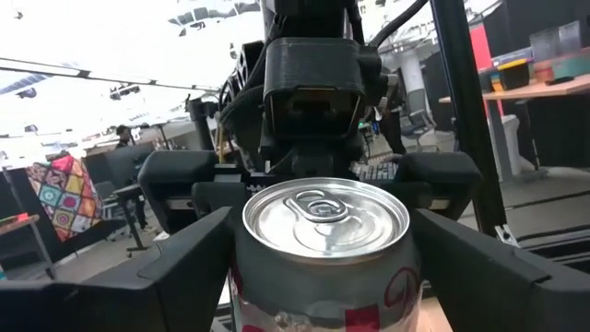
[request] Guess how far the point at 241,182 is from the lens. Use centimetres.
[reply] 15.9 centimetres
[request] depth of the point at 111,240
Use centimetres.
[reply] 464.0 centimetres
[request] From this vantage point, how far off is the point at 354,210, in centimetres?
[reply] 9.3 centimetres
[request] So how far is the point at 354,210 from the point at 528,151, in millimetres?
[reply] 3986 millimetres
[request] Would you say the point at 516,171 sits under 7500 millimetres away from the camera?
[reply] yes
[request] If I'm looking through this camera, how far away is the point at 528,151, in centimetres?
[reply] 320.3 centimetres
